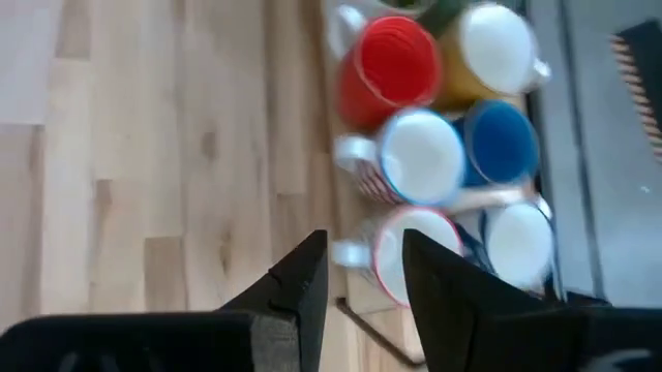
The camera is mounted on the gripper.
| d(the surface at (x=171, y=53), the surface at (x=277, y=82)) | 12.2 centimeters. |
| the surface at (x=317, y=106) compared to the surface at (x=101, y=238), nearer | The surface at (x=101, y=238). |
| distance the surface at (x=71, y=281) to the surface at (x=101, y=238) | 4.8 centimeters. |
